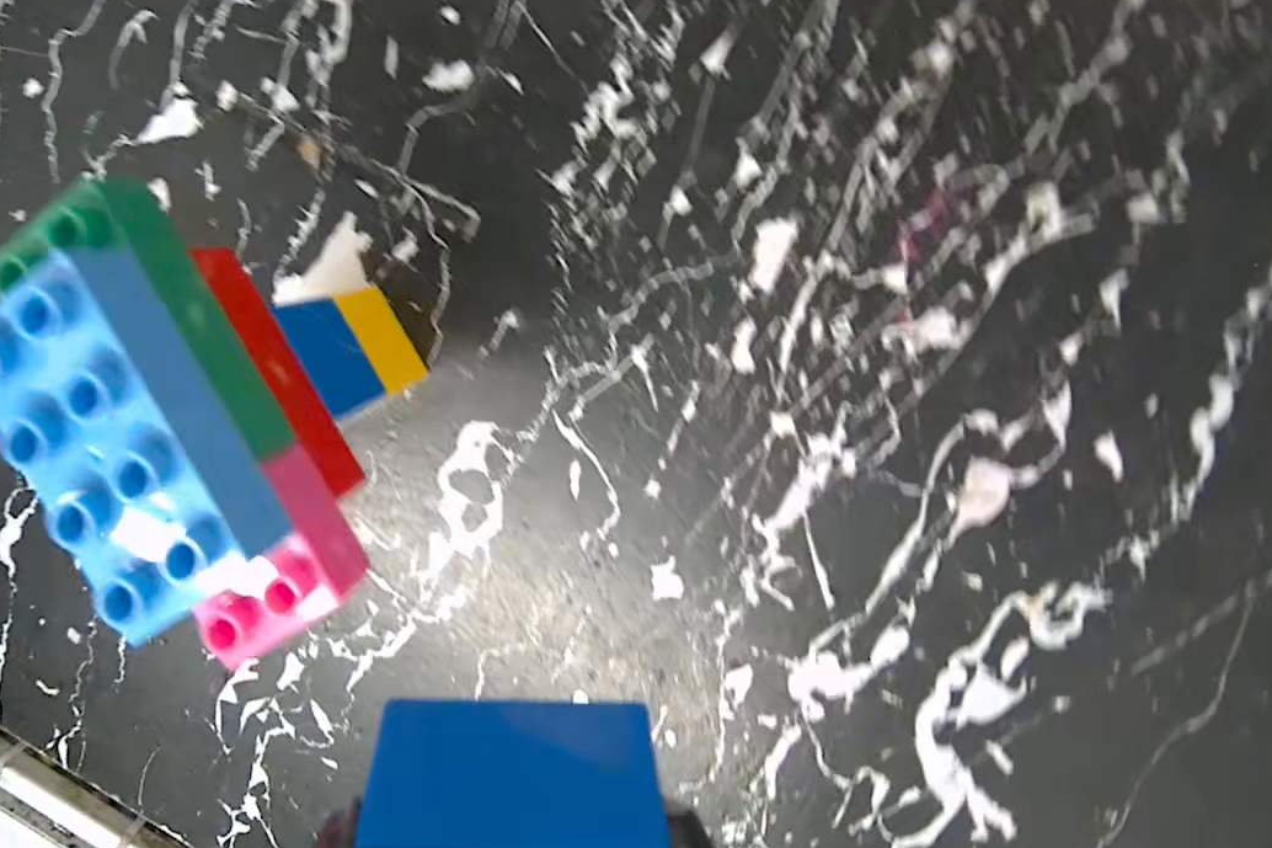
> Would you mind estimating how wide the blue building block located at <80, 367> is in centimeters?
3.6 cm
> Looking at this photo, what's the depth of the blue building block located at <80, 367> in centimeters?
15.0 cm
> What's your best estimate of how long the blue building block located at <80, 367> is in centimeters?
6.2 cm
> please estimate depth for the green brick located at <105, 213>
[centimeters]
16.5 cm
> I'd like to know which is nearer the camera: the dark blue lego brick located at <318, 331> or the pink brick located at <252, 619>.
The pink brick
